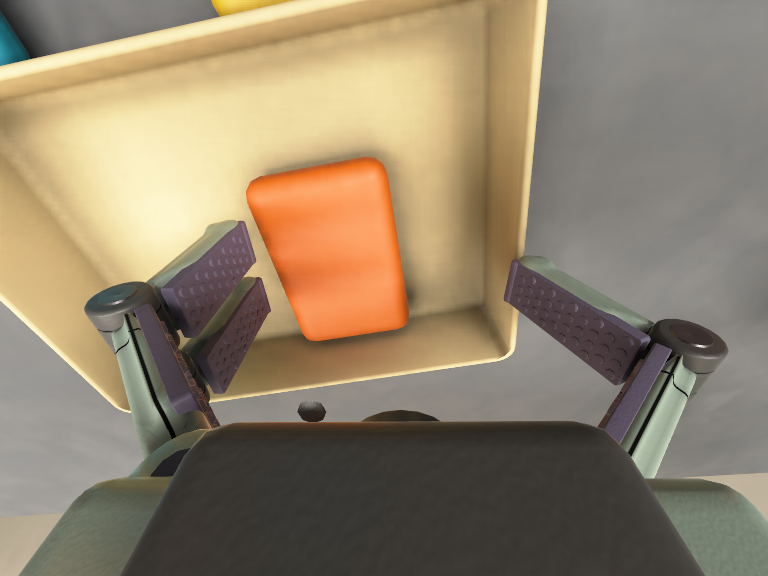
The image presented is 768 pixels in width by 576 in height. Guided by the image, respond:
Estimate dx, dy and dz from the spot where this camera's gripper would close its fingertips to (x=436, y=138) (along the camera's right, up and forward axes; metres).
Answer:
(0.018, 0.055, 0.001)

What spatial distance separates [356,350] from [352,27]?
0.14 m

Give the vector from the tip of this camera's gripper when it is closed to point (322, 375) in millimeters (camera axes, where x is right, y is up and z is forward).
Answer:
(-35, -52, 27)

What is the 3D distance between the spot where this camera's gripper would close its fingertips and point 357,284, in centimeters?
2.6

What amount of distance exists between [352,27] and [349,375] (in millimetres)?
142

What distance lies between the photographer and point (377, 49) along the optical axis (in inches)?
4.56

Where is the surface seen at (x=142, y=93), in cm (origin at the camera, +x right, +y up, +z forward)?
(-9.2, 7.4, 12.1)

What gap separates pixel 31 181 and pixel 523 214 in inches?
7.93

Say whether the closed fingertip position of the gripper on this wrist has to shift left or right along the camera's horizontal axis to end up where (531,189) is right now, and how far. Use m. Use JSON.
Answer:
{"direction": "right", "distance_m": 0.065}

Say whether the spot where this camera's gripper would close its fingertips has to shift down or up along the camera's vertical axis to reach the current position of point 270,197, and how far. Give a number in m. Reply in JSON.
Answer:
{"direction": "up", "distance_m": 0.028}

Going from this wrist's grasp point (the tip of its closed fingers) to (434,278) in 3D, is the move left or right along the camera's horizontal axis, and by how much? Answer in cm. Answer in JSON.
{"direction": "right", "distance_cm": 2.3}

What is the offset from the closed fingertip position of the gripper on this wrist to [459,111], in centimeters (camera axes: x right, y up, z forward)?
(2.6, 6.3, -0.4)

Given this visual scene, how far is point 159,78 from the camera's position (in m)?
0.12

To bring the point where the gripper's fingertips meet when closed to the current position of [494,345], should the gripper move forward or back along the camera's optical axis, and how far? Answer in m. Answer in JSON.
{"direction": "forward", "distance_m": 0.024}

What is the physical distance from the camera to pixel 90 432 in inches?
9.66

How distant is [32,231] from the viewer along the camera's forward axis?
13.4cm

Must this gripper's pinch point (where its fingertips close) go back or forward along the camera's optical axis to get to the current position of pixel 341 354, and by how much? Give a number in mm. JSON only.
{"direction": "forward", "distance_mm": 37}

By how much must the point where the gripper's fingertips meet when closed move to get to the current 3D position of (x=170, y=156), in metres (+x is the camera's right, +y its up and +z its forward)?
(-0.094, 0.047, 0.001)

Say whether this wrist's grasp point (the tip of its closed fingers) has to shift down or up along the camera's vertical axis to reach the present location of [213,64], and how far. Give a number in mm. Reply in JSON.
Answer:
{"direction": "up", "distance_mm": 74}

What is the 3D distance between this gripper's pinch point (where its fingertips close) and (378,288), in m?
0.02
